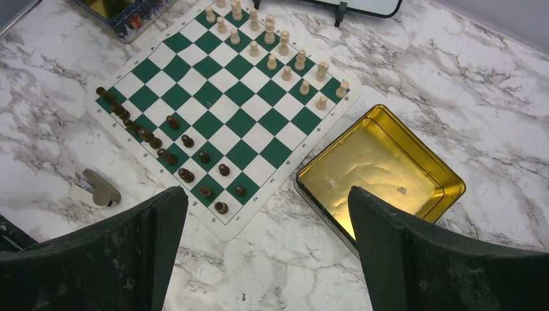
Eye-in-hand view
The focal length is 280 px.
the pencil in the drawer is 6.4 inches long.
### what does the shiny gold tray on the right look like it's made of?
metal

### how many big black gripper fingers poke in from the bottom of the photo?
two

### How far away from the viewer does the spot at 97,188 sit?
390 millimetres

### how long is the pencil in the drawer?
the pencil is 6.4 inches long.

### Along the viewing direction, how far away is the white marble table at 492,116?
466 millimetres

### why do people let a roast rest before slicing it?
resting helps the meat hold on to its juices when you cut it.

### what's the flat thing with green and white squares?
a chess board

